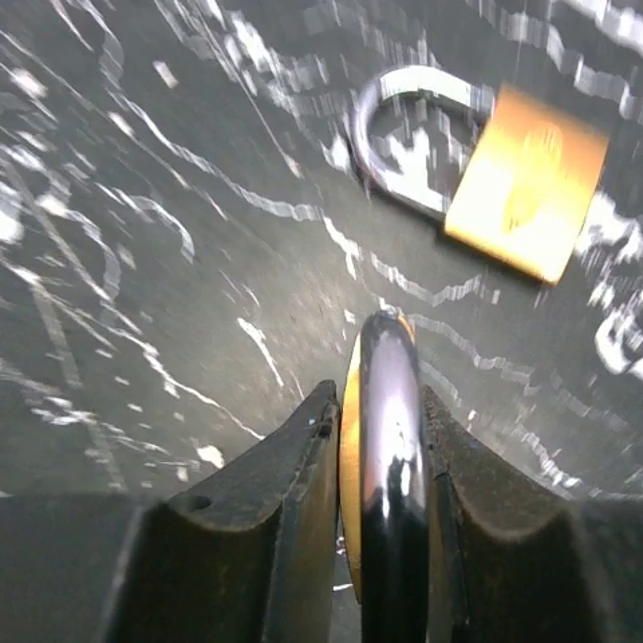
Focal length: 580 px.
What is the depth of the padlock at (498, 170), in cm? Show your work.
Physical size ~ 10.1 cm
Edge pixels: (355, 99), (585, 214)
Apparent size = sqrt((585 - 355)**2 + (214 - 99)**2) = 257 px
Distance from the camera = focal length * physical size / apparent size = 580 * 10.1 / 257 = 22.8 cm
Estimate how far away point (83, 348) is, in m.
0.20
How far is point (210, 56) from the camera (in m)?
0.23
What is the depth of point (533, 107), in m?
0.23
